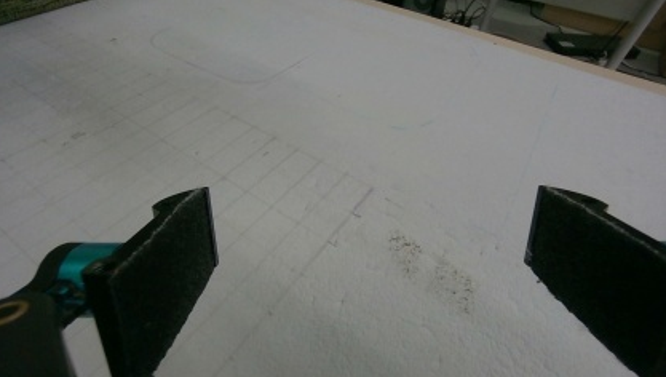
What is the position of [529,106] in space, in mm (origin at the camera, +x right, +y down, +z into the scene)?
(162, -68, 284)

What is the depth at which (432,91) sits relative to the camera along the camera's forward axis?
29.1 centimetres

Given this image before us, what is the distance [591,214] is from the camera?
0.075 m

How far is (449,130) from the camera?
0.839 feet

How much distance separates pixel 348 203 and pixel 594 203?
0.134 meters

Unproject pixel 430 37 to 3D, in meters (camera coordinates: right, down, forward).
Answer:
(0.103, -0.159, 0.364)

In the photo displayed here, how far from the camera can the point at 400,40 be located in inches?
13.95

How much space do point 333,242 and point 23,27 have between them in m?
0.380

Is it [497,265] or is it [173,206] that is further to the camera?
[497,265]

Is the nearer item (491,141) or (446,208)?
(446,208)

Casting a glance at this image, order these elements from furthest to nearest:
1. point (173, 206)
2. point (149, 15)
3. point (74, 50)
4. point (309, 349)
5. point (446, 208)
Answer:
point (149, 15) > point (74, 50) > point (446, 208) > point (309, 349) > point (173, 206)

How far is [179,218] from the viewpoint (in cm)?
7.6

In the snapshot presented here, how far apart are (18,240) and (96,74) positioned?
166mm

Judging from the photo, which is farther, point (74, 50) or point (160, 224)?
point (74, 50)

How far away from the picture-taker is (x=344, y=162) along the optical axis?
22.7cm

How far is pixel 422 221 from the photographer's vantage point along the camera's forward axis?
197 mm

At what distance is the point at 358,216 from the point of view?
0.197 meters

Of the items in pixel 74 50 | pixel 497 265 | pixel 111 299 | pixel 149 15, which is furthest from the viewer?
pixel 149 15

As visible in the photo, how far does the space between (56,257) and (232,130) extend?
184mm

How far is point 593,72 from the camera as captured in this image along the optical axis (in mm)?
336

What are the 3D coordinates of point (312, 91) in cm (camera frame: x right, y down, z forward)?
(-1.7, -7.8, 28.2)

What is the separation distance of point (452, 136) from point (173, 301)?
8.83 inches

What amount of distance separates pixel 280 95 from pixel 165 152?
0.098 m
